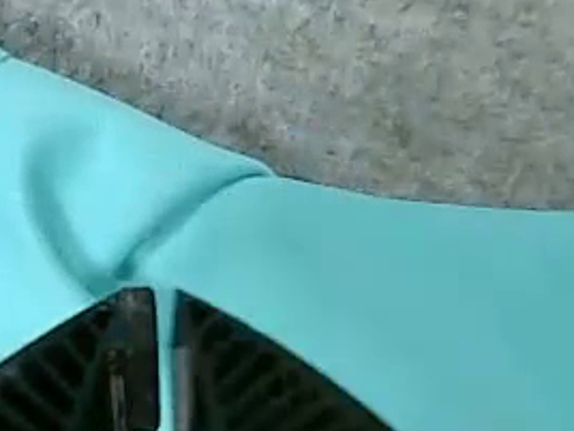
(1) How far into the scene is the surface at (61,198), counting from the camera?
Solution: 17.8 cm
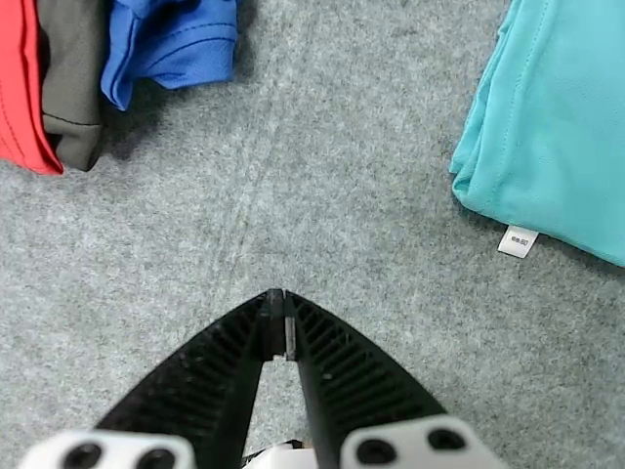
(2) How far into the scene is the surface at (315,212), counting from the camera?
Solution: 22.2 cm
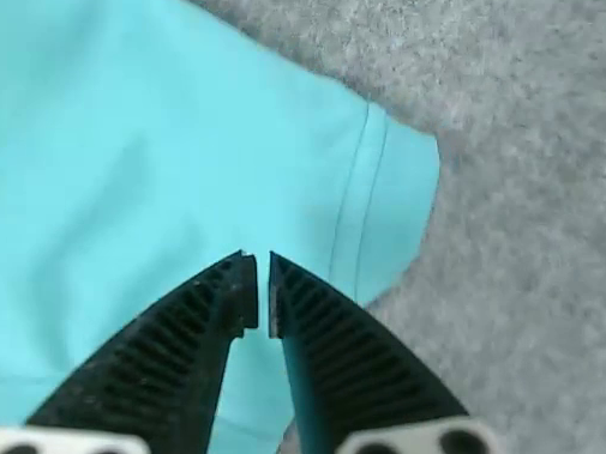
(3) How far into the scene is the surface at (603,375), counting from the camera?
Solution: 22.5 cm
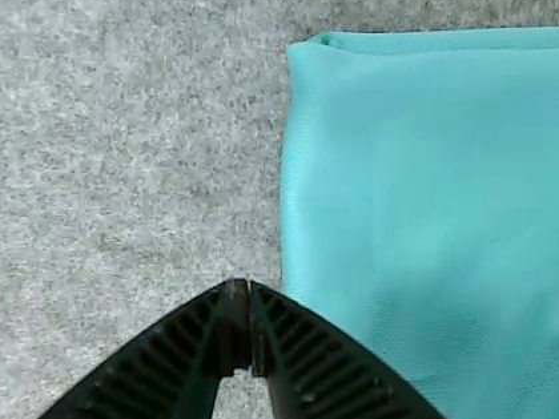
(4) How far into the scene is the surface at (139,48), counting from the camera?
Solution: 18.1 cm
